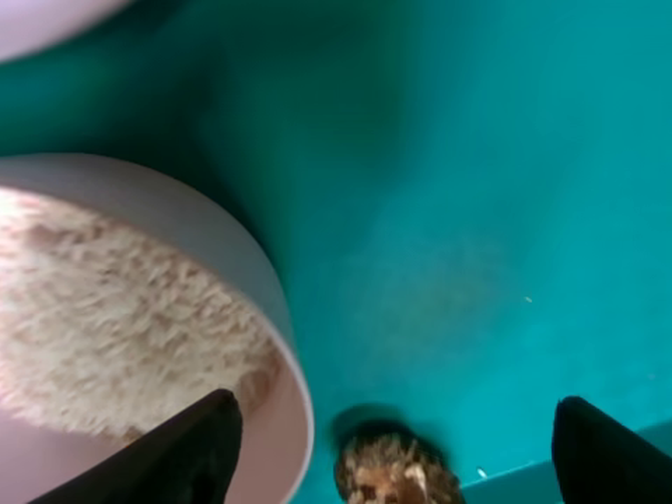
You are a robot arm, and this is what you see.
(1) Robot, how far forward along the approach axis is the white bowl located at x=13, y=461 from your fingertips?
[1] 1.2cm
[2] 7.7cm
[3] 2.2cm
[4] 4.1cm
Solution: 3
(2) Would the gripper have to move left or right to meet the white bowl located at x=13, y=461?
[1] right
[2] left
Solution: 2
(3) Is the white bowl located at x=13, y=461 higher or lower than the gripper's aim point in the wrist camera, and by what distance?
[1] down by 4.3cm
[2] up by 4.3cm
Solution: 1
